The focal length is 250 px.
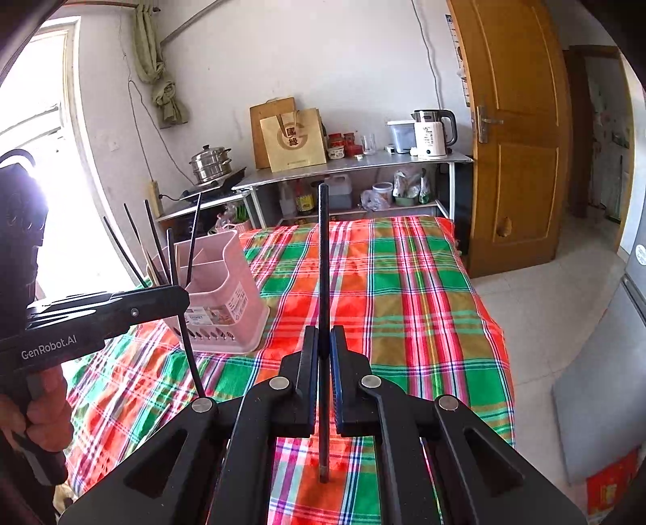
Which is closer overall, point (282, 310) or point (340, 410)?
point (340, 410)

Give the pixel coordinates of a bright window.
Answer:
(36,121)

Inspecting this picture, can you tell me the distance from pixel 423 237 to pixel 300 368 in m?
0.454

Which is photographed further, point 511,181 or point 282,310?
point 511,181

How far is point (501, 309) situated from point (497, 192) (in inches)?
24.52

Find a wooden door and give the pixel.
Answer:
[521,133]

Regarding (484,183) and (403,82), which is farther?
(403,82)

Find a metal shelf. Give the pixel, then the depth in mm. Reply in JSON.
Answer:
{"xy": [351, 165], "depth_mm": 1099}

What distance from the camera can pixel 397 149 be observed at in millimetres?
1200

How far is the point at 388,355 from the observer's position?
27.0cm

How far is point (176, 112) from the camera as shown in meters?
1.293

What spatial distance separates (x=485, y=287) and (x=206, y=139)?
2093 mm

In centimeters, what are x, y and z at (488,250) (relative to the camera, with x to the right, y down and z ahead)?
(97.2, -12.2, 120.7)

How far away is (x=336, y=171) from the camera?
42.26 inches

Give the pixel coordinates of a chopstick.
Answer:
(323, 258)

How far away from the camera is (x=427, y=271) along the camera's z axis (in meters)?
0.382

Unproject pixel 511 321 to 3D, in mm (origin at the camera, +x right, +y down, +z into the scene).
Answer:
(996, 264, 999)

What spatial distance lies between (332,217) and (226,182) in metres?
0.699

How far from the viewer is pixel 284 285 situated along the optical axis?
1.418 ft

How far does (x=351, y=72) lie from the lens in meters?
1.134

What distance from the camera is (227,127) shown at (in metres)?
1.420
